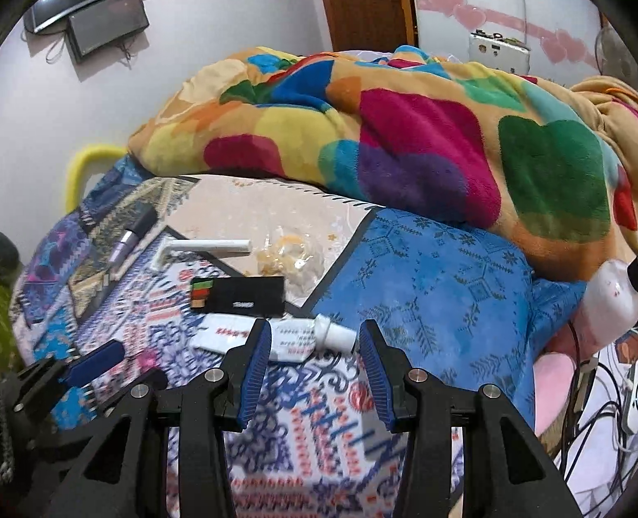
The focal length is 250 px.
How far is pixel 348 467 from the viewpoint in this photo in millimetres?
95

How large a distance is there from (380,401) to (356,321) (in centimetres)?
6.9

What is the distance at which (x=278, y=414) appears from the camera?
118 mm

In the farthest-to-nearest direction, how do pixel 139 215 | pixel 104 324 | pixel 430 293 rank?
1. pixel 139 215
2. pixel 104 324
3. pixel 430 293

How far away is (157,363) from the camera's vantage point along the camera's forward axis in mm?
146

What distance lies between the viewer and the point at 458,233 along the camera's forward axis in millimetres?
170

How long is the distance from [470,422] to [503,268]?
12.5cm

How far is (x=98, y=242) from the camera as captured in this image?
0.278 metres

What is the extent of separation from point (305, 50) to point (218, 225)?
2.472 meters

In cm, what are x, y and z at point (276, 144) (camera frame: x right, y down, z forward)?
(-5.2, -14.1, 28.7)

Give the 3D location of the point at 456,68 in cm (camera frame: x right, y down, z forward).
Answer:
(19.9, -27.3, 24.7)

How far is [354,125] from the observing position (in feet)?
0.845

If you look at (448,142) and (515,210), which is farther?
(448,142)

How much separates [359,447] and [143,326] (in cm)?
18.2

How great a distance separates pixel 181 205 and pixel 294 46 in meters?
2.260

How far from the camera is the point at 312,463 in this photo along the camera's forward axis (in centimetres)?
9.9

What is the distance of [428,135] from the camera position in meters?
0.207

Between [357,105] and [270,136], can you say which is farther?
[270,136]

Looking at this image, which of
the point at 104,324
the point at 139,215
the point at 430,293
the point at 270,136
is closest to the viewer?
the point at 430,293

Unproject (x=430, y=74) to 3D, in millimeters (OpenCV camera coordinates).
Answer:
(136, -224, 226)

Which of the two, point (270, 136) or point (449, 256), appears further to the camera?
point (270, 136)

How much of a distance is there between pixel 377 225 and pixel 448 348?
0.102m

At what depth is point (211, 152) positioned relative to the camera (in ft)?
1.060
